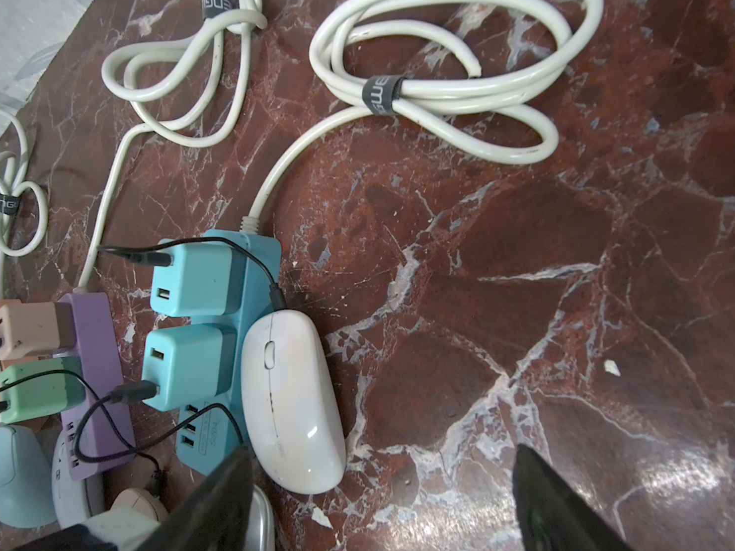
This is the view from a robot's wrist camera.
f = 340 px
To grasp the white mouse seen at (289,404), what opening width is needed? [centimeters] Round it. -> approximately 6 cm
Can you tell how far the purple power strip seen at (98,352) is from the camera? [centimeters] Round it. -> approximately 32 cm
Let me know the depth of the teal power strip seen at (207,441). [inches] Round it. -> approximately 9 in
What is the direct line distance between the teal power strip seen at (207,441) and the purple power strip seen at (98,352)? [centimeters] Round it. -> approximately 18 cm
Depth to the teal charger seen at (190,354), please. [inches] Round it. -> approximately 8 in
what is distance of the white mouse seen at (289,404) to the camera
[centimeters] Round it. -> approximately 20 cm
